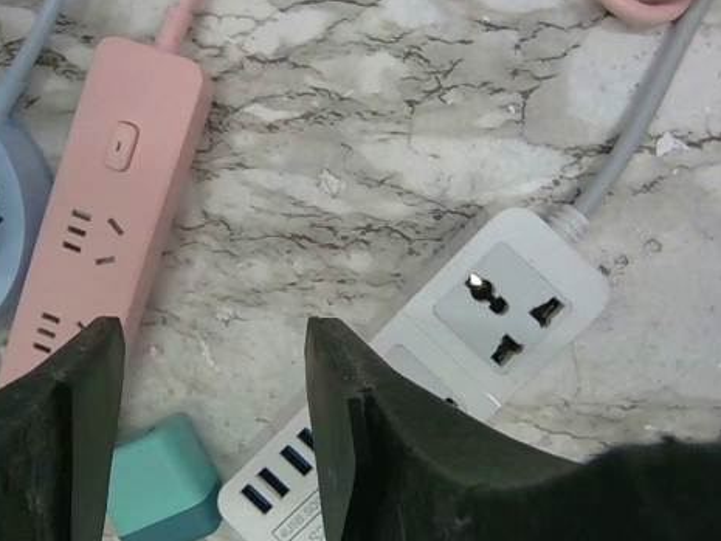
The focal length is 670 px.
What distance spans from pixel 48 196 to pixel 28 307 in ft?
0.156

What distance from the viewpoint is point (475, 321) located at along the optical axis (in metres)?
0.242

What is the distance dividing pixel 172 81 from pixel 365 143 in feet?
0.255

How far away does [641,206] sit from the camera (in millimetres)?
268

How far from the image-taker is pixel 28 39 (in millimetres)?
244

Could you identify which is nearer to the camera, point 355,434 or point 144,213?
point 355,434

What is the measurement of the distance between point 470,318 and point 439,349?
0.015 m

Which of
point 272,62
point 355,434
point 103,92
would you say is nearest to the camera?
point 355,434

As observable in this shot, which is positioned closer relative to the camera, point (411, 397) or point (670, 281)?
point (411, 397)

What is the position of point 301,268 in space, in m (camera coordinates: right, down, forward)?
(-0.024, -0.001, 0.271)

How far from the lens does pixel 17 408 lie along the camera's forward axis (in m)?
0.087

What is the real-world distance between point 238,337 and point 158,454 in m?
0.056

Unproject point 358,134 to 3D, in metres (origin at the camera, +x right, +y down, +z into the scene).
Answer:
(-0.001, -0.053, 0.264)

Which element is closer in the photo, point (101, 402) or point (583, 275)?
point (101, 402)

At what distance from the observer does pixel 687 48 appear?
26.0 cm

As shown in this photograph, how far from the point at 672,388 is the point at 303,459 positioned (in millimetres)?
142

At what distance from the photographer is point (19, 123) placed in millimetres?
262

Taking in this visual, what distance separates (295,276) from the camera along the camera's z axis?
27.1cm

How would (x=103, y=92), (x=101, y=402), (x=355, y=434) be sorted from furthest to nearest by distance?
(x=103, y=92) → (x=101, y=402) → (x=355, y=434)

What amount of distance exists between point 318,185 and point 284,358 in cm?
7.2

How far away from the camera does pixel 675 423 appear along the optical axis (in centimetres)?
27.7

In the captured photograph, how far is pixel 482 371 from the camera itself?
24.4cm

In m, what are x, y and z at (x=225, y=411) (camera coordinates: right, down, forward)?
(-0.057, 0.059, 0.278)
